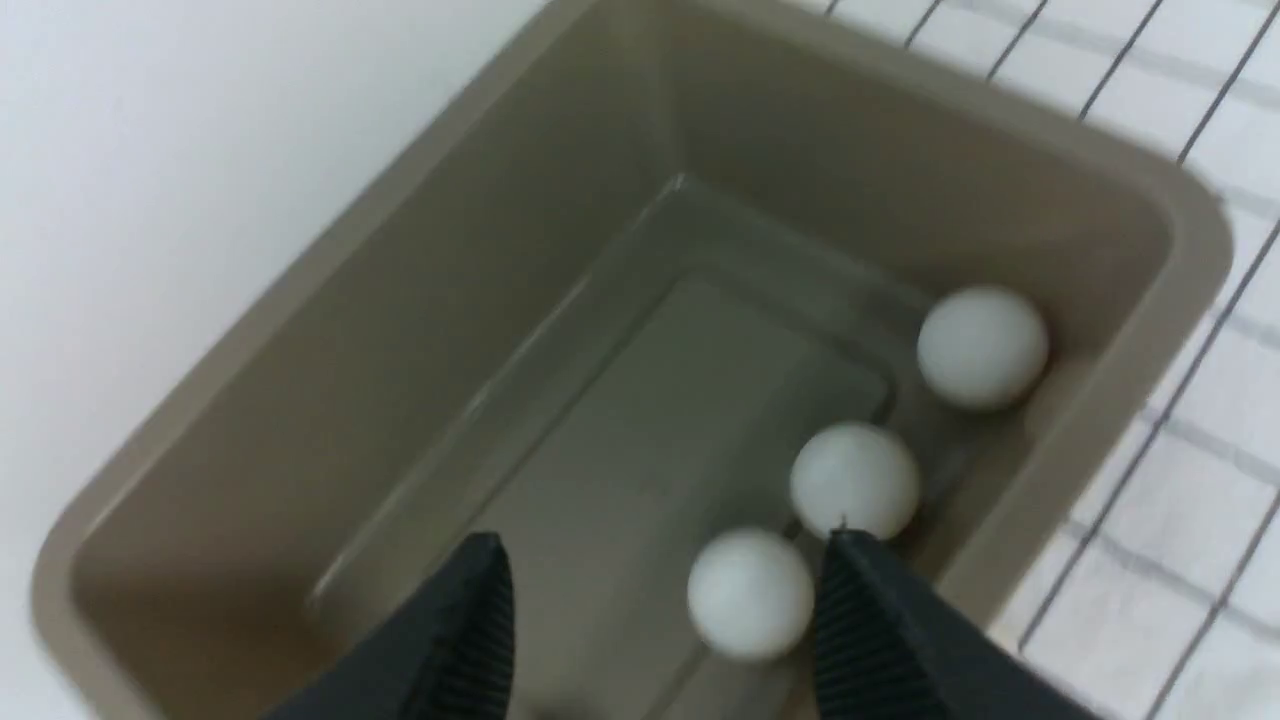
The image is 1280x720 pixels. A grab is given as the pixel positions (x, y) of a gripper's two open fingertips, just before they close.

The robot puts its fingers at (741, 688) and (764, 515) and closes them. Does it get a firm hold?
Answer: Yes

